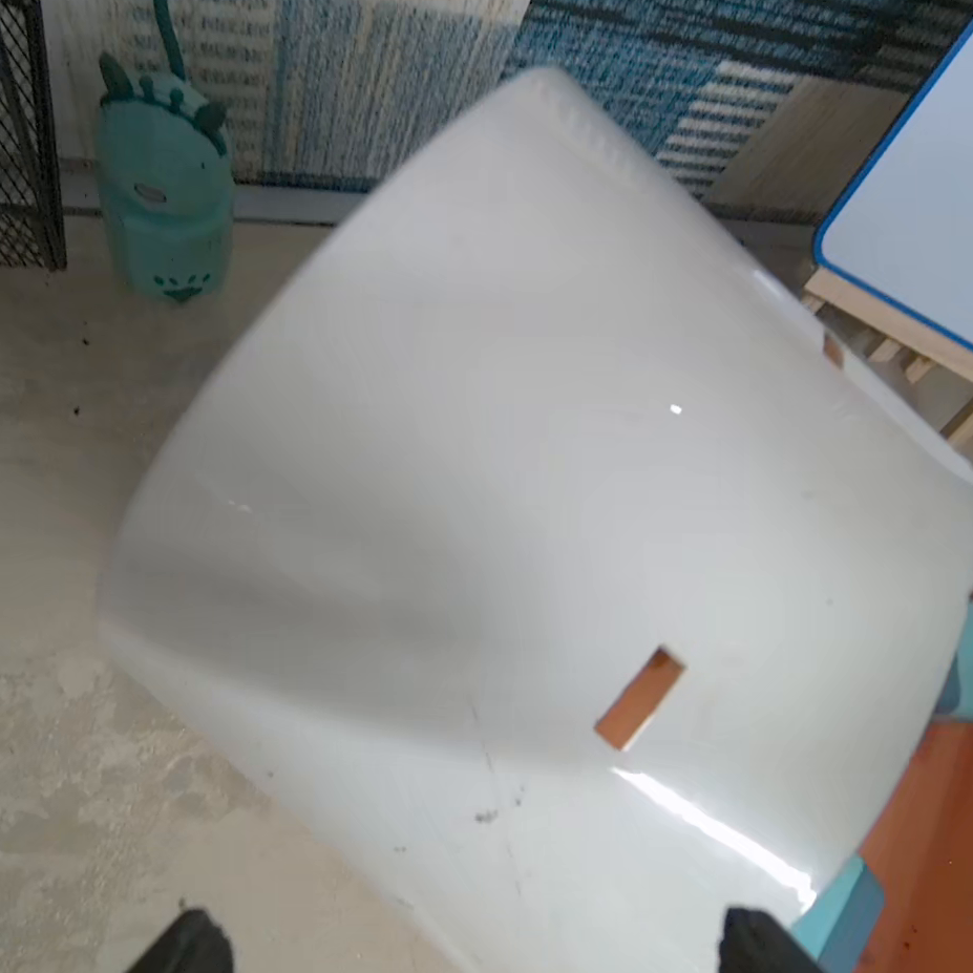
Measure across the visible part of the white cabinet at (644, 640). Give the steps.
Real size: about 15.7 cm
Opposite edges: (269, 306), (864, 837)
Size in pixels = sqrt((864 - 269)^2 + (837 - 306)^2) = 797 px
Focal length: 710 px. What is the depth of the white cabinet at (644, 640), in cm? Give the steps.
Depth = focal length * real size / size in pixels = 710 * 15.7 / 797 = 14.0 cm
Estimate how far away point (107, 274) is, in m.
0.371
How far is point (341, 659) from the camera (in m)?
0.144
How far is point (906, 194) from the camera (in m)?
0.425
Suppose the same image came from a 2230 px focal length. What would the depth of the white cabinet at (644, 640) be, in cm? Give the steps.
Depth = focal length * real size / size in pixels = 2230 * 15.7 / 797 = 43.9 cm
